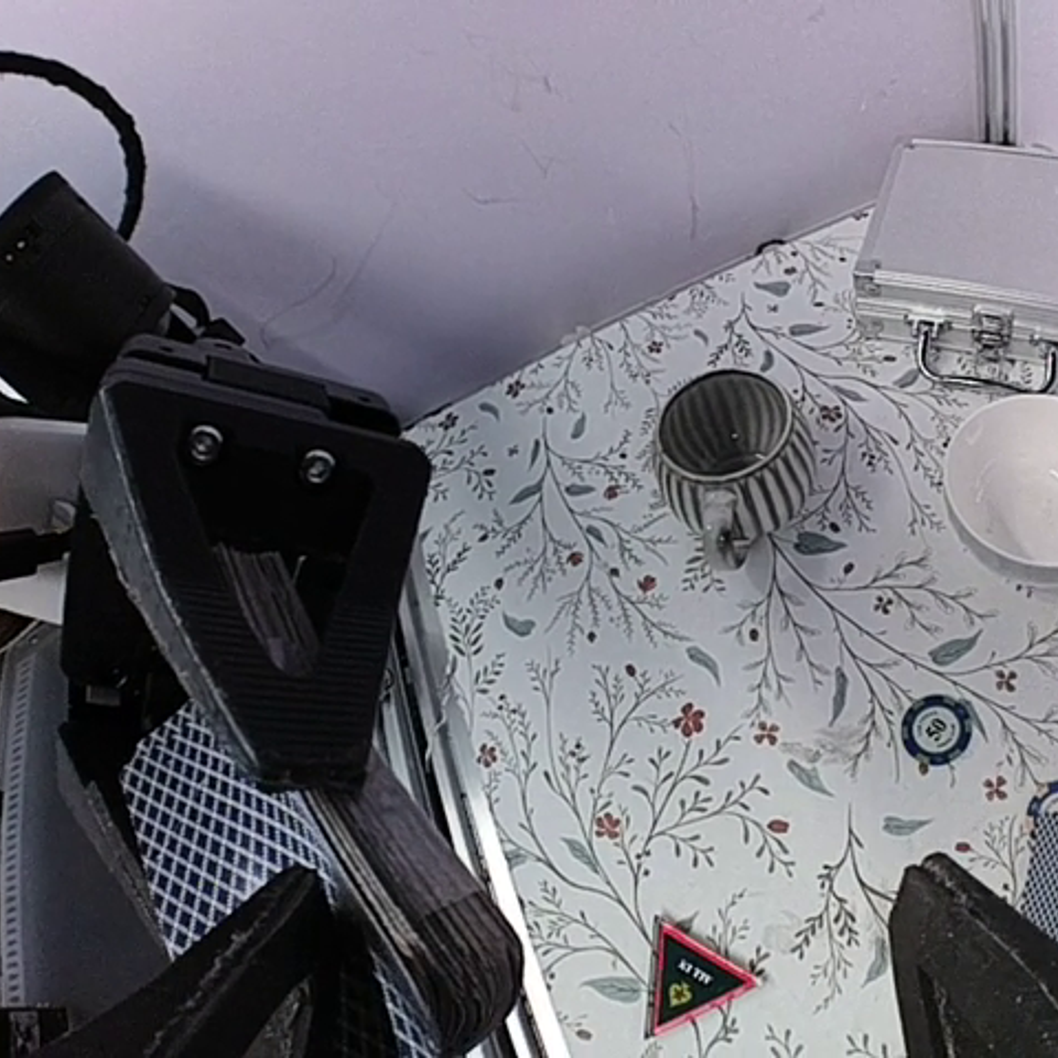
To nest the chip at column 937, row 726 onto the striped mug, which horizontal direction must the chip at column 937, row 726 move as the camera sees it: left or right?
left
Would the gripper need to open wider for the chip at column 937, row 726 than for the silver case at column 1010, row 232?
no
If a claw at its widest opening fit the chip at column 937, row 726 with no room to spare, could it pick up the silver case at column 1010, row 232?
no
Does the right side of the frame lie nearer to the silver case at column 1010, row 232 than the left side does?
yes
To push the striped mug off the farther of the photo's left and right edges, which side of it do I poke, left or right?
right
In pixel coordinates where y counts downward from the top row, which of the striped mug or the chip at column 937, row 726 has the smaller y value?
the striped mug
